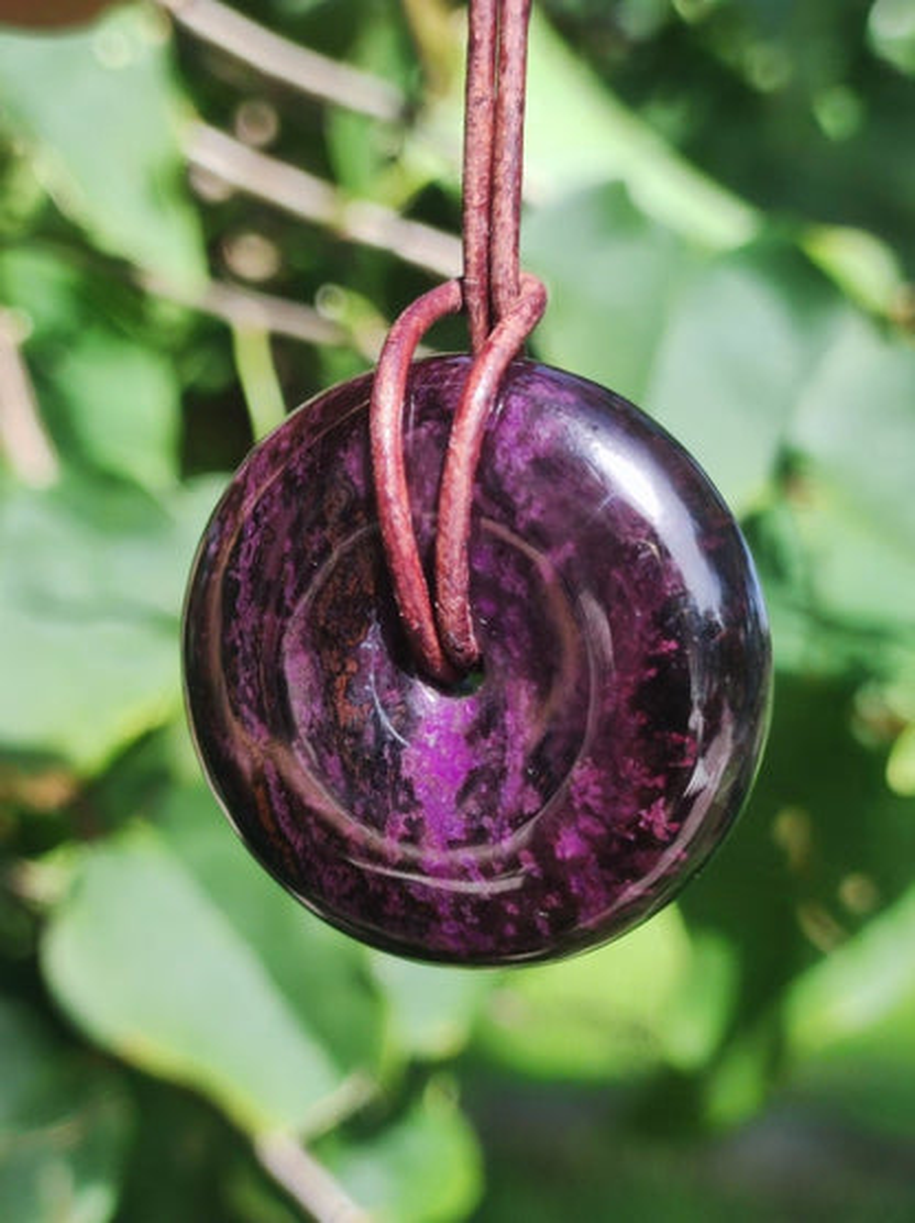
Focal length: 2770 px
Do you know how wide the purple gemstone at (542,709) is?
42 mm
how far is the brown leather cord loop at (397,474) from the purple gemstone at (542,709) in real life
20 mm
